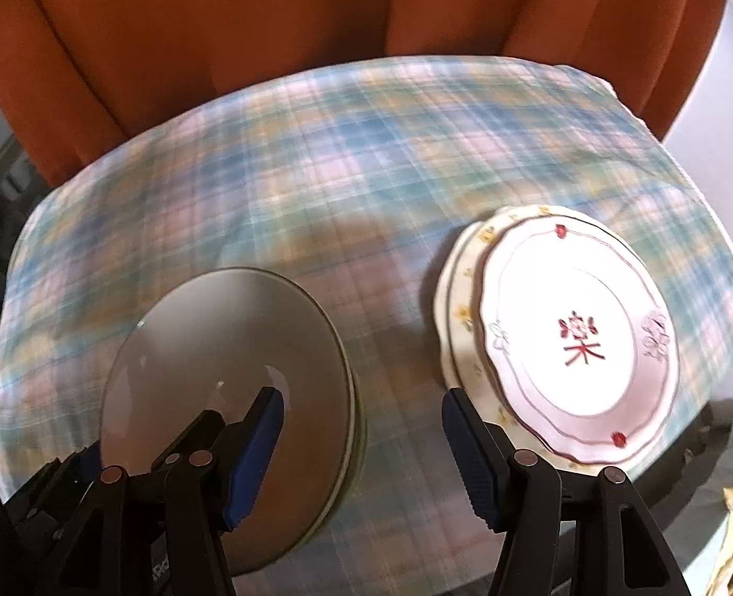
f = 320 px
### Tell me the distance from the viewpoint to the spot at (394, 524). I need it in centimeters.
Its depth is about 16.4 centimeters.

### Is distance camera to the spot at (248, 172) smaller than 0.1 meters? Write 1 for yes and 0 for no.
0

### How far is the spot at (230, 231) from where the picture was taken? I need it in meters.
0.264 meters, roughly.

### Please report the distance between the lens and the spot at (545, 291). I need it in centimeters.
Close to 20.4 centimeters.

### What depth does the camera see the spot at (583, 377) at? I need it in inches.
Roughly 7.0 inches from the viewpoint.

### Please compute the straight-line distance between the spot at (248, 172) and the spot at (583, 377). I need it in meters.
Around 0.344 meters.

